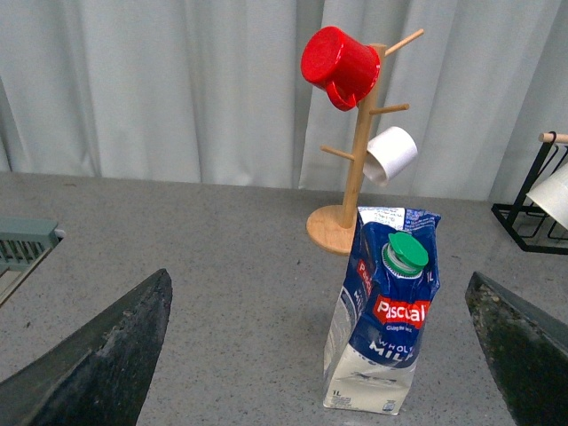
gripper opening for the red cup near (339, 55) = 4 inches.
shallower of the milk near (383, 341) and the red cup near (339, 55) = The milk.
